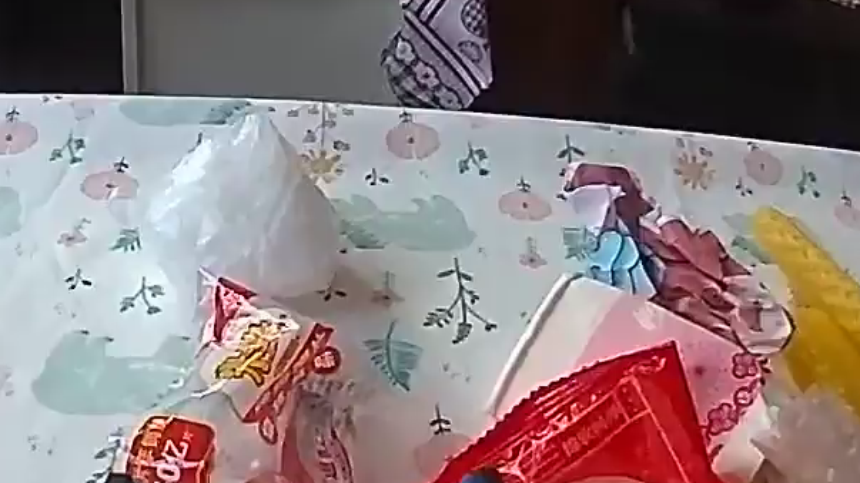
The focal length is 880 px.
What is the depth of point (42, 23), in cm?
159.4
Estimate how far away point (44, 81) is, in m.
1.47
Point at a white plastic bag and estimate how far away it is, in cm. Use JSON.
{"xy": [238, 211], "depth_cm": 28.3}
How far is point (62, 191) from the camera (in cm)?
35.5
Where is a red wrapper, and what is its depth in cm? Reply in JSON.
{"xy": [602, 462], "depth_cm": 22.2}
